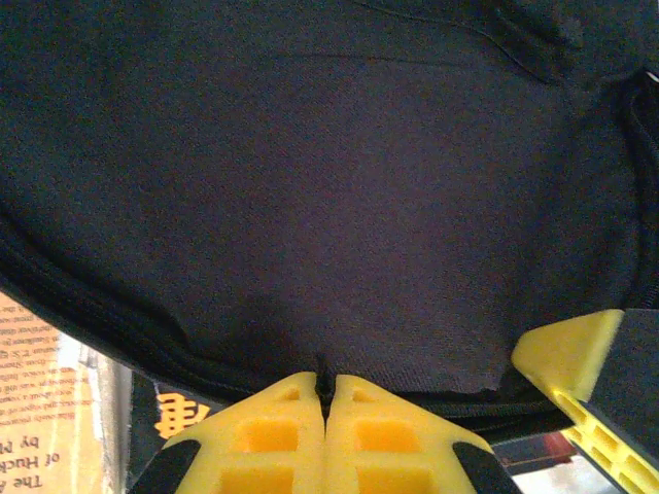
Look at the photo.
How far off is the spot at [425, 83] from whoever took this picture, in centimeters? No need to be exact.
~22 cm
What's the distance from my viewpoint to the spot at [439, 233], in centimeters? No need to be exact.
~20 cm
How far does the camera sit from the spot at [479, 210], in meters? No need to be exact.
~0.21 m
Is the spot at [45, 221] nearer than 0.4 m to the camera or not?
Yep
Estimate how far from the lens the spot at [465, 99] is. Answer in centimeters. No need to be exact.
~23 cm
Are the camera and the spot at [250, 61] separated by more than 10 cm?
Yep
